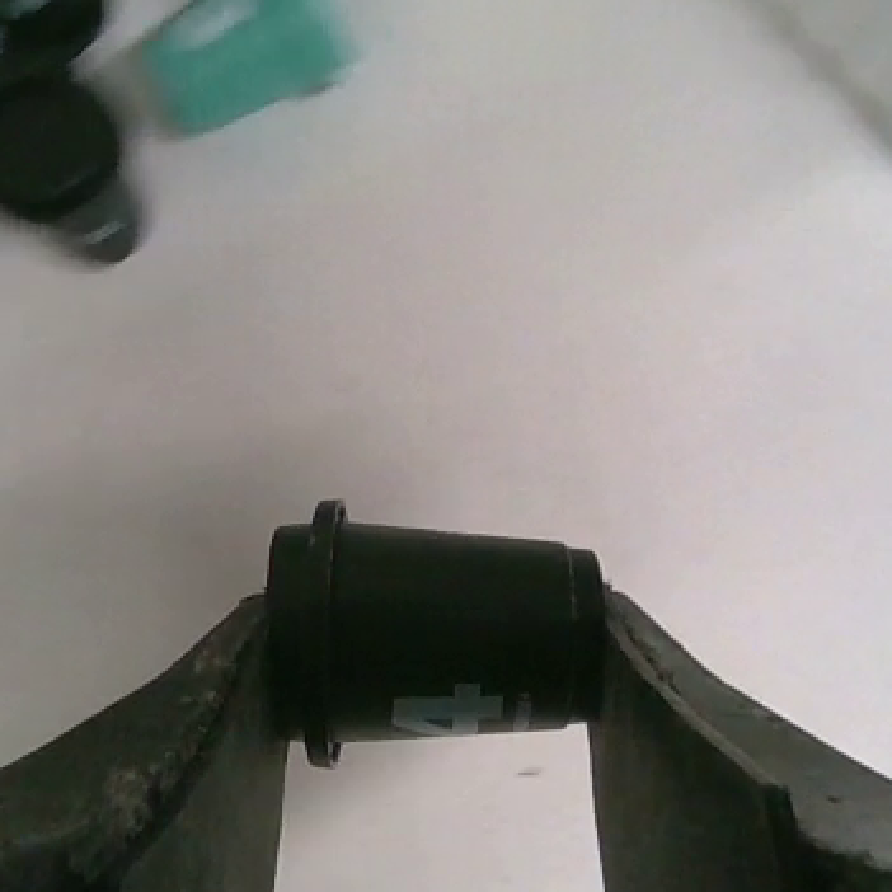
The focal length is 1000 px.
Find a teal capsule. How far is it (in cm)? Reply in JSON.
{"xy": [260, 41], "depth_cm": 22.2}
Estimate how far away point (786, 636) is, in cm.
21.5
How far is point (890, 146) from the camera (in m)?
0.238
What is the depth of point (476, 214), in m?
0.239
